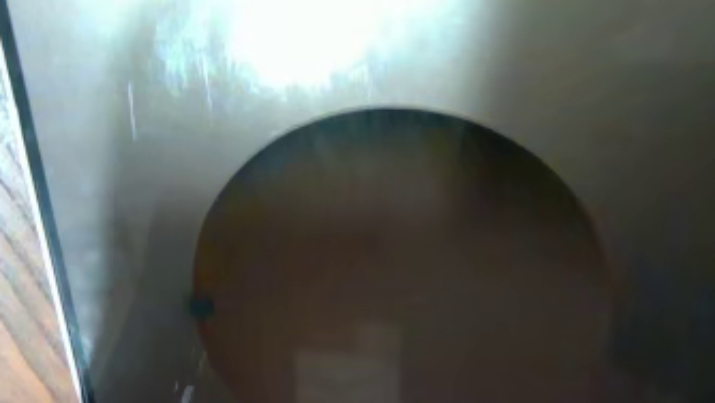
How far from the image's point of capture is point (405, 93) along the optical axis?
71 millimetres

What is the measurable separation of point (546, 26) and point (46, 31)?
0.050 m

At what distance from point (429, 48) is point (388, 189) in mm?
15

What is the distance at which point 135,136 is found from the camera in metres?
0.075

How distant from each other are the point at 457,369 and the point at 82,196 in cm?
4.5

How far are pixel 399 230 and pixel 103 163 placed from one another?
0.104 feet

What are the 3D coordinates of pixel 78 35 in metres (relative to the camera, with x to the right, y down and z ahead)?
(-0.027, -0.016, 0.073)

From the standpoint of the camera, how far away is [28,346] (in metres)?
0.240

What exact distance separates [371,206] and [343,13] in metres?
0.020

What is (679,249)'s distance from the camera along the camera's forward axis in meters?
0.072

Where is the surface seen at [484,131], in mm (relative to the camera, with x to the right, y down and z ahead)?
(13, -7, 71)

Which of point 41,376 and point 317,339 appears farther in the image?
point 41,376

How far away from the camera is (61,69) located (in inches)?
2.91

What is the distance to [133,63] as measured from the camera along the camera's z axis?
7.3cm

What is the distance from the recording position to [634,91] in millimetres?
68

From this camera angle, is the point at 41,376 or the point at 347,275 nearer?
the point at 347,275

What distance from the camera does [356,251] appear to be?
0.249 ft

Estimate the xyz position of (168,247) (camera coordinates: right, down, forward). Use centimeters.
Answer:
(-2.0, 0.5, 7.8)

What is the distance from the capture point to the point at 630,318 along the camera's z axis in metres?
0.075

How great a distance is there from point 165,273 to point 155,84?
0.020 metres
